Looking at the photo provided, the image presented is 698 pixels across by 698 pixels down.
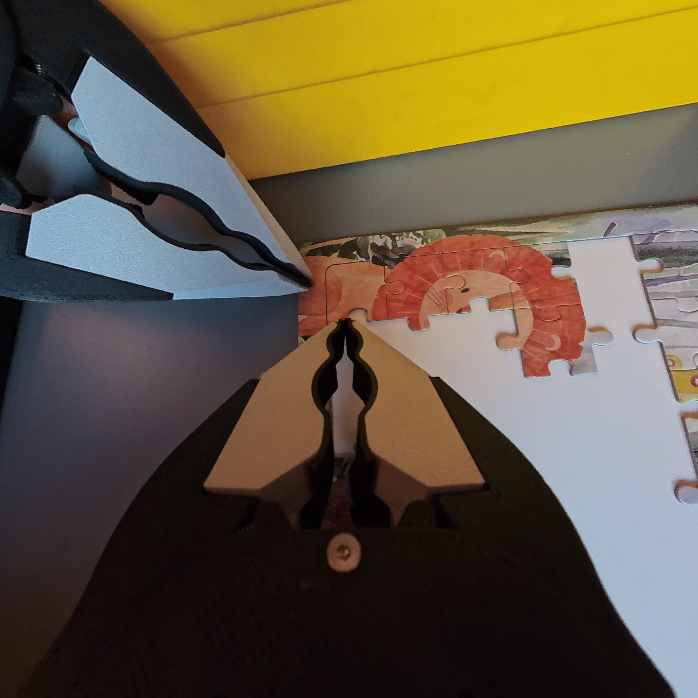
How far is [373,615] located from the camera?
43mm

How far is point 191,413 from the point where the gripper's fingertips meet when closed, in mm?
95

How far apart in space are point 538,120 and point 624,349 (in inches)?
4.98

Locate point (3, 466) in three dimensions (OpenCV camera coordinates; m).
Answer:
(-0.190, 0.064, 0.161)

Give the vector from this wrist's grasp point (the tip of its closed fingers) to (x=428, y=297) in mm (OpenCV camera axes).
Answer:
(43, -13, -1)

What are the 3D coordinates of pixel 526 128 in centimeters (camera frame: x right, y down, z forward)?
(9.7, -12.1, 16.0)

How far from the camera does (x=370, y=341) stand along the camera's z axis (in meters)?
0.116

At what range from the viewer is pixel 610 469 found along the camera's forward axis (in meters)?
0.127

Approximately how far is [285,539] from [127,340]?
168 mm

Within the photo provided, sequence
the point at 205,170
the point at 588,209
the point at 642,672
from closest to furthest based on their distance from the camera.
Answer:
the point at 642,672 → the point at 205,170 → the point at 588,209

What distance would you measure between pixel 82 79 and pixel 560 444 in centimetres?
21.7

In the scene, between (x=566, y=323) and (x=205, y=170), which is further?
(x=566, y=323)

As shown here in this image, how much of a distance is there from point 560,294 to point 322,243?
12.6cm

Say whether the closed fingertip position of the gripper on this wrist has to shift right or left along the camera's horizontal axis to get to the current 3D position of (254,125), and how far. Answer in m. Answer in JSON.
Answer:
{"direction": "left", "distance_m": 0.044}

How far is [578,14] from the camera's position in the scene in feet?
0.357

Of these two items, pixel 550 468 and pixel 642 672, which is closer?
pixel 642 672

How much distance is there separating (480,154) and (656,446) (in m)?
0.168

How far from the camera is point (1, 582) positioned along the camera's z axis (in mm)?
148

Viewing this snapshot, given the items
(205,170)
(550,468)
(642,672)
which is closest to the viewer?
(642,672)

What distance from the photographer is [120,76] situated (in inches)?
3.52

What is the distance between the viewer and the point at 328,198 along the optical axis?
6.76 inches

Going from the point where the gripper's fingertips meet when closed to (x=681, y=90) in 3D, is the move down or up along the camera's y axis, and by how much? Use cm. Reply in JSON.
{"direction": "up", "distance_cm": 11.6}

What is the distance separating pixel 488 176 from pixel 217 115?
0.463ft

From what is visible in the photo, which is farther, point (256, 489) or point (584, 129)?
point (584, 129)

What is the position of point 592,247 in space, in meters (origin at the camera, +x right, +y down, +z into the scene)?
(0.123, -0.051, 0.148)

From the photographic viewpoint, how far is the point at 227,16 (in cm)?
9.8

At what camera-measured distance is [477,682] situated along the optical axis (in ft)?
0.124
